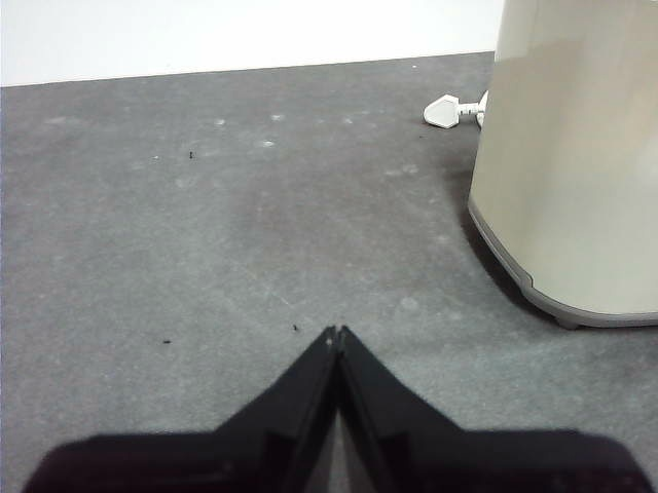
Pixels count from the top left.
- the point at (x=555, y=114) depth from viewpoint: 22.1 centimeters
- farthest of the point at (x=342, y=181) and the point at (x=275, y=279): the point at (x=342, y=181)
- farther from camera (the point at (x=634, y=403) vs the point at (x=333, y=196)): the point at (x=333, y=196)
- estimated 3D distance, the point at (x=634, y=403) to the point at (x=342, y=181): 27.0 centimeters
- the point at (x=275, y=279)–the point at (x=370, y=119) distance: 28.4 centimeters
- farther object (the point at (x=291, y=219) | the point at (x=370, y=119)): the point at (x=370, y=119)
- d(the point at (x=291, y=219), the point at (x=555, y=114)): 20.6 centimeters
